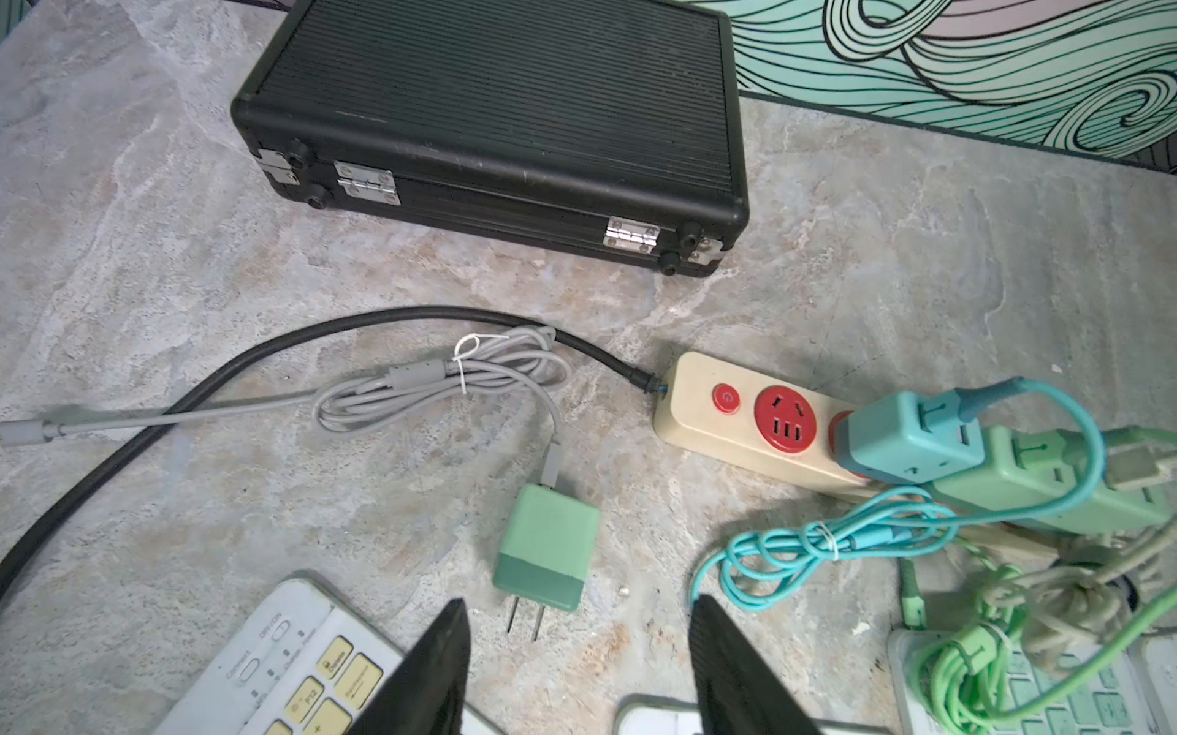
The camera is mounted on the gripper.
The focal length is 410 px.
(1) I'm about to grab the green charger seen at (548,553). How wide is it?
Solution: 4.2 cm
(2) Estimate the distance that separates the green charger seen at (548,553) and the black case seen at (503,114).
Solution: 23.5 cm
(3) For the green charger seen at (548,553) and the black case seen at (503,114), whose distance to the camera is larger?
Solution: The black case
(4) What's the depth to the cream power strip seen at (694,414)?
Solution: 23.0 cm
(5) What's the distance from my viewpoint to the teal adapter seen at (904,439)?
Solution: 18.8 cm
